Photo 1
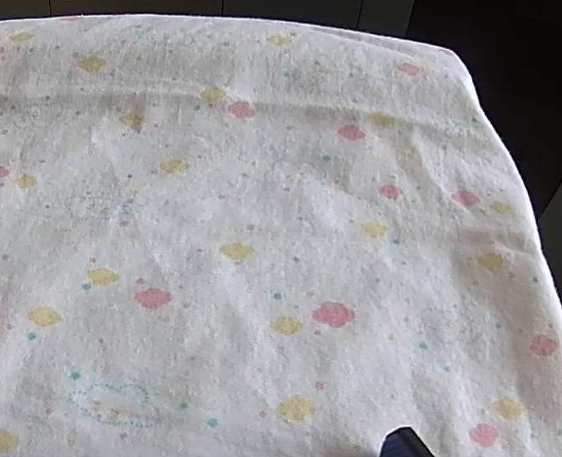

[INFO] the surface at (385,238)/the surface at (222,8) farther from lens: the surface at (222,8)
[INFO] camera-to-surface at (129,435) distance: 10.8 centimeters
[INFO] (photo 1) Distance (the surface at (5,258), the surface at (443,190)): 15.0 centimeters
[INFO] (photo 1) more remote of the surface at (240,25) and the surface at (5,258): the surface at (240,25)
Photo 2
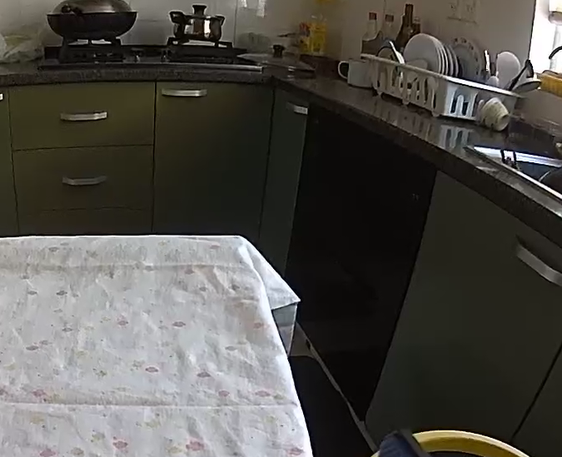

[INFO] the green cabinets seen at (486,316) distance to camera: 84.2 centimeters
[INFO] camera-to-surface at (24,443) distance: 28.6 centimeters
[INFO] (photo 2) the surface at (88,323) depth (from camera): 42.4 centimeters
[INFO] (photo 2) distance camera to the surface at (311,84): 152.5 centimeters
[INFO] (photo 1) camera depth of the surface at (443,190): 18.3 centimeters
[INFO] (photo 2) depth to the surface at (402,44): 169.0 centimeters
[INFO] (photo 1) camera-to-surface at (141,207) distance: 15.6 centimeters
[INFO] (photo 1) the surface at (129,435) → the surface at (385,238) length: 10.0 centimeters
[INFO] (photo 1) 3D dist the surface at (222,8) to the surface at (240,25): 123.6 centimeters
